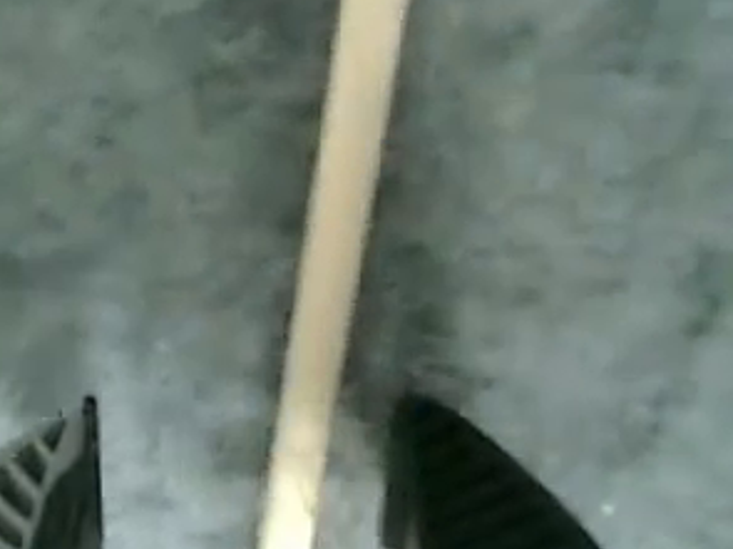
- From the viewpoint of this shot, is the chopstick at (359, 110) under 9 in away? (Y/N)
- Y
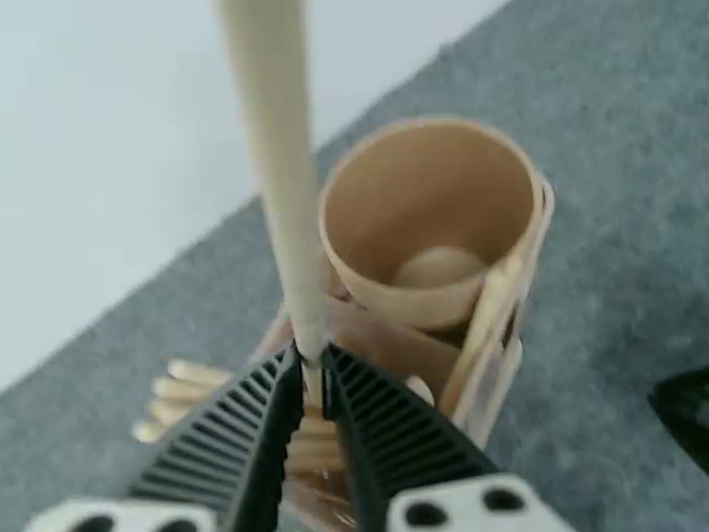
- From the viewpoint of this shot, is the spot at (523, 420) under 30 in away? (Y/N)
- Y
